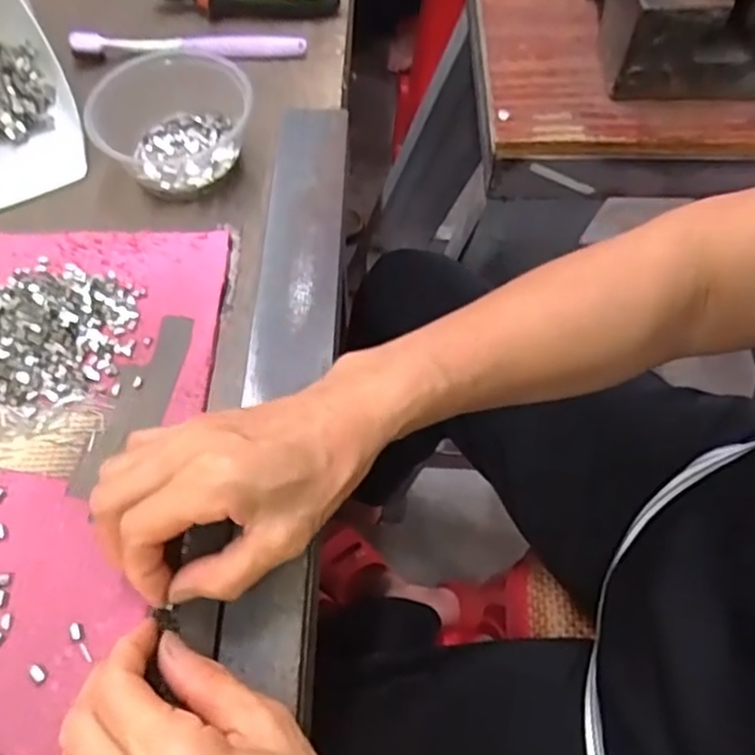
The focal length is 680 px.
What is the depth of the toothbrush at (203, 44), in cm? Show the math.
Opposite edges: (69, 44), (306, 48)
Real size across the view ≈ 18.7 cm
Apparent size = √((306 − 69)² + (48 − 44)²) = 237 px
Distance = focal length × real size / apparent size = 680 × 18.7 / 237 = 53.7 cm
